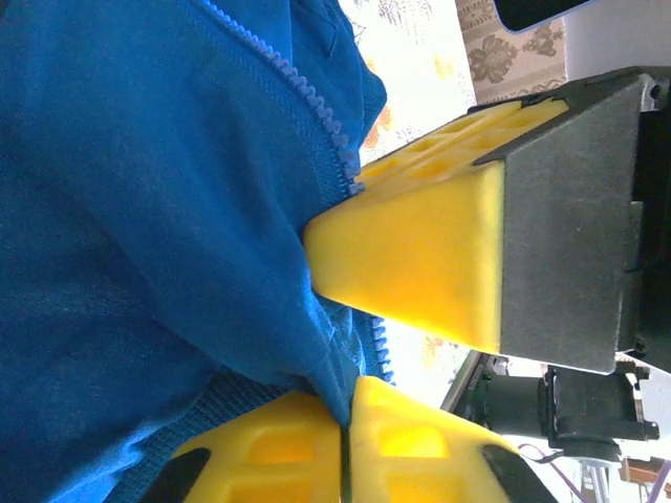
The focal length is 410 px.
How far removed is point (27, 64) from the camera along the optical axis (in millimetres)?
72

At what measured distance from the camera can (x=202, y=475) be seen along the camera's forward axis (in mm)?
58

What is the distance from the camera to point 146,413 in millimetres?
80

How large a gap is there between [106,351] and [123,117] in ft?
0.149

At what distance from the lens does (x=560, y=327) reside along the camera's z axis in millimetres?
74

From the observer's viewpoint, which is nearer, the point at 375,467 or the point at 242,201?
the point at 375,467

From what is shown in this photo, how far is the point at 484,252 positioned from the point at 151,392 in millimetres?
69

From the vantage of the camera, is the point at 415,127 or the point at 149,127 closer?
the point at 149,127

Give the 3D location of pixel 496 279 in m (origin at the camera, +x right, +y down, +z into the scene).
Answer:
(0.026, 0.004, 0.066)

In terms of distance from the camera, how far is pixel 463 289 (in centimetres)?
6.7

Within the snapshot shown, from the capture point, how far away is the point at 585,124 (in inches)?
2.62

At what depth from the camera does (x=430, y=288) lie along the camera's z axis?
0.231ft

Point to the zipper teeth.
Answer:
[338,128]

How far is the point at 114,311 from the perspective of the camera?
81 mm

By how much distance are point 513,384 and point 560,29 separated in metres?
0.477

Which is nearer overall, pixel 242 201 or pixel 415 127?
pixel 242 201

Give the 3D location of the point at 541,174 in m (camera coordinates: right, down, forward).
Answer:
(0.033, -0.013, 0.065)

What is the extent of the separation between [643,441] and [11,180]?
0.422 meters
